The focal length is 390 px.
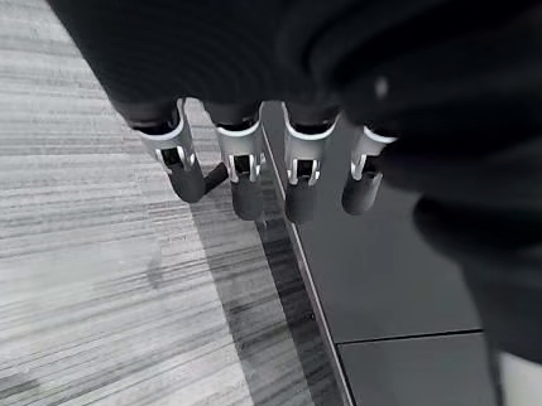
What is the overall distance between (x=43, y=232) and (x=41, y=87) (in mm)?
237

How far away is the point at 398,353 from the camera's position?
47.5 centimetres

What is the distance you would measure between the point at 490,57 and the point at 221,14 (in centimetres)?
4.3

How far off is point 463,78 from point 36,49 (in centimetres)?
77.4

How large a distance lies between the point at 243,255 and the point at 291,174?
63.9cm

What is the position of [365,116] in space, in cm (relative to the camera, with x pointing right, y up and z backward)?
(1.7, 1.5, -7.4)

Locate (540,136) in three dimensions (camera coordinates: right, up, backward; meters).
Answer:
(0.037, 0.009, -0.056)

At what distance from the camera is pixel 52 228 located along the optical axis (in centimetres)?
59.9

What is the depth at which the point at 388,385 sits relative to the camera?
492 mm

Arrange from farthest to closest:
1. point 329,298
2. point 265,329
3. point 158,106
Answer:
point 265,329 → point 329,298 → point 158,106

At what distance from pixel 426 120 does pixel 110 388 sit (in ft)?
2.071

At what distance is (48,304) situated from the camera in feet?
1.825

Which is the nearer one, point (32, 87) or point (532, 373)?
point (532, 373)

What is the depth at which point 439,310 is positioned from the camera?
43.0 cm

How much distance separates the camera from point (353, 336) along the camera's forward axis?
1.729 ft

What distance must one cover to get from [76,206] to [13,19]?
309mm

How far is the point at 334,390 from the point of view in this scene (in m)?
0.816

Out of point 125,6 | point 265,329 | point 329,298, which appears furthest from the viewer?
point 265,329

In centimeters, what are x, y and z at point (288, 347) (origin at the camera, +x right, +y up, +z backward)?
(3.6, -29.9, -78.0)

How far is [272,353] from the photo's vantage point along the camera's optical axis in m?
0.752

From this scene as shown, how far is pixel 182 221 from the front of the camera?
0.734m

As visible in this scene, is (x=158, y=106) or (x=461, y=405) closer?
(x=158, y=106)

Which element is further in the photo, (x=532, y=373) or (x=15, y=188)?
(x=15, y=188)
